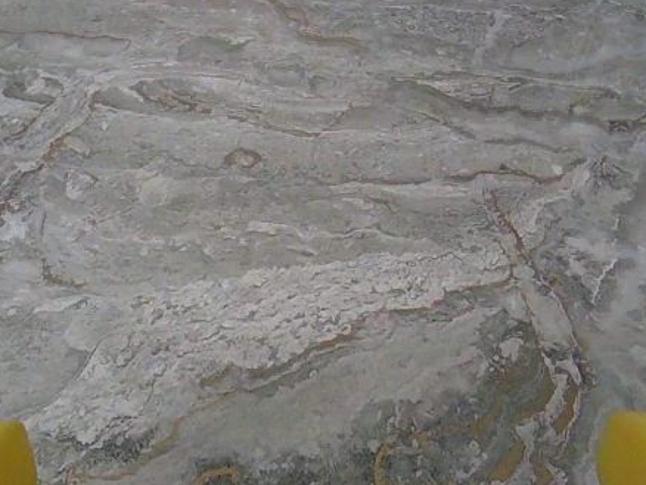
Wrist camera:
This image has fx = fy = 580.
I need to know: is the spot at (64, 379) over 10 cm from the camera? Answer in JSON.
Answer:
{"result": true}
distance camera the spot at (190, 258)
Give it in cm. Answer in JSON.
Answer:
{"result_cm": 19.5}
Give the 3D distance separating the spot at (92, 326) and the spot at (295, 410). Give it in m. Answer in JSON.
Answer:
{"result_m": 0.069}
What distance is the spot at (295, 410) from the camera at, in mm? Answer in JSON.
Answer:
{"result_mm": 164}
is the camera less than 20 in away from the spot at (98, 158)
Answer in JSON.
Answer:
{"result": true}
